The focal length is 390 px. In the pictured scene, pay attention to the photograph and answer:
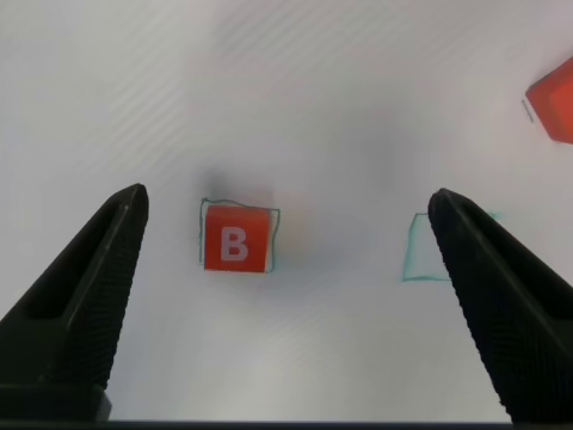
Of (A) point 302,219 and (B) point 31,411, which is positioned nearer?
(B) point 31,411

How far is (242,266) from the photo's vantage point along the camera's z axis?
0.190m

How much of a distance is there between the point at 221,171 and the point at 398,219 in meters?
0.094

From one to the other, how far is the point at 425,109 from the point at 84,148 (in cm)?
16.3

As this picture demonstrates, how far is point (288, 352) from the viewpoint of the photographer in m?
0.226

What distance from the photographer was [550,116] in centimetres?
18.5

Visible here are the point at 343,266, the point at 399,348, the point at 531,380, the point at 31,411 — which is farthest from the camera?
the point at 399,348

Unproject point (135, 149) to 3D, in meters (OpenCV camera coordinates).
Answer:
(-0.072, -0.031, 0.178)

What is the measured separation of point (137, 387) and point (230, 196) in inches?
5.20

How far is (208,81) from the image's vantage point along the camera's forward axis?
17.1 centimetres

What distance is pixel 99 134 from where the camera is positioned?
17.4 cm

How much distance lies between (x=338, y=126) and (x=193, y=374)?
16.3 centimetres

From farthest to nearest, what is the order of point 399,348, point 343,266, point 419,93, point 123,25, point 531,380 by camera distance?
point 399,348, point 343,266, point 419,93, point 123,25, point 531,380

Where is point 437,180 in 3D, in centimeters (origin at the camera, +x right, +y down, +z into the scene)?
(7.5, -1.7, 20.0)

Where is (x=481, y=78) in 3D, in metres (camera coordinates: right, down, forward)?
(0.090, -0.063, 0.185)

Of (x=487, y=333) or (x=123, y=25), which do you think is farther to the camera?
(x=123, y=25)

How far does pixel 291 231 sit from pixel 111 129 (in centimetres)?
10.1

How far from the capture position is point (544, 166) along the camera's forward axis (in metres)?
0.203

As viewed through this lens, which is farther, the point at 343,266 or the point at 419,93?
the point at 343,266

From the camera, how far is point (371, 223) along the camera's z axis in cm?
20.4

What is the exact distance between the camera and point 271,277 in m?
0.209

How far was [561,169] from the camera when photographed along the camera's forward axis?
205 millimetres

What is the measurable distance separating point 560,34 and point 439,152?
0.071 meters
